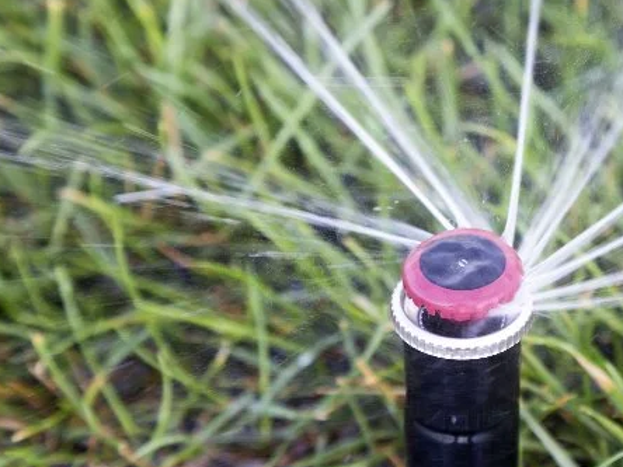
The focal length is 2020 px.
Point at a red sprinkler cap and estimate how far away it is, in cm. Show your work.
Pixel: (462, 274)
Edges: (402, 279), (524, 268)
Size in pixels = √((524 - 402)² + (279 - 268)²) = 122 px
True size ≈ 2.1 cm
Distance = focal length · true size / size in pixels = 2020 · 2.1 / 122 = 34.8 cm
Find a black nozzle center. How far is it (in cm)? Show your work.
Pixel: (463, 262)
Edges: (418, 264), (505, 261)
Size in pixels = √((505 - 418)² + (264 - 261)²) = 87 px
True size ≈ 1.5 cm
Distance = focal length · true size / size in pixels = 2020 · 1.5 / 87 = 34.8 cm
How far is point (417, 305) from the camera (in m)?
0.356
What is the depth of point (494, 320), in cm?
36.0
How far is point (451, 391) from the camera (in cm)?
37.6
